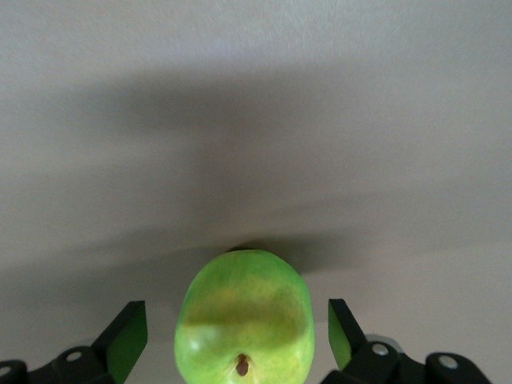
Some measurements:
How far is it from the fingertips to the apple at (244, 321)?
0.5 in
